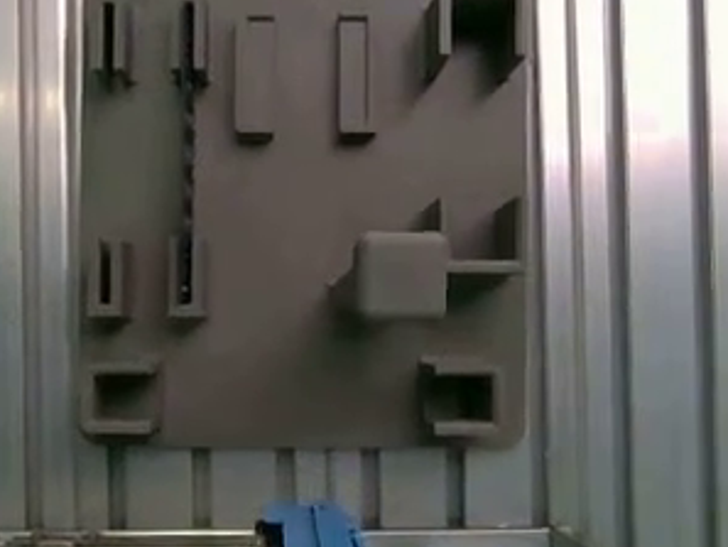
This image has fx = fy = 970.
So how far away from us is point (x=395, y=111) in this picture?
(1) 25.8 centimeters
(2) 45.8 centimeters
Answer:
2
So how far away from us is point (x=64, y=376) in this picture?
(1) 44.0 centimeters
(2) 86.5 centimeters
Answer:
1
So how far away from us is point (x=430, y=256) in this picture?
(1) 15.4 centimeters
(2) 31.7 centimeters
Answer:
2
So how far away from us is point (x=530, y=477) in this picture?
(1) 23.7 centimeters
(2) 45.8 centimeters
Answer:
2
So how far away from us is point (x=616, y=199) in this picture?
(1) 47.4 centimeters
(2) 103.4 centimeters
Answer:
1
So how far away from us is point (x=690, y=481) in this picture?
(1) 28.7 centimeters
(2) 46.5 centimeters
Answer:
2
